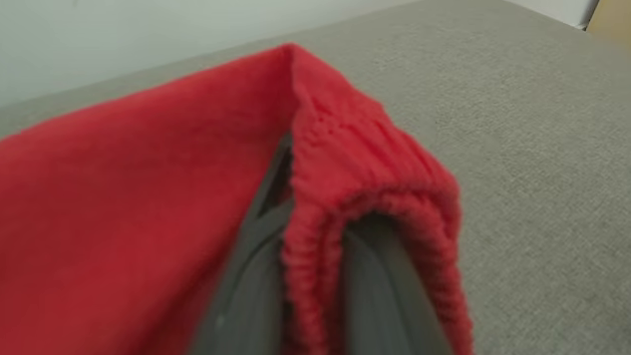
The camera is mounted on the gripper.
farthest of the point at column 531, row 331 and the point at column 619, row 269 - The point at column 619, row 269
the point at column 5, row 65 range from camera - 0.376 metres
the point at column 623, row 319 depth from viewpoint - 0.210 metres
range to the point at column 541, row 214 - 0.253 metres
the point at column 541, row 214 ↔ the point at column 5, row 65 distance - 0.404 metres
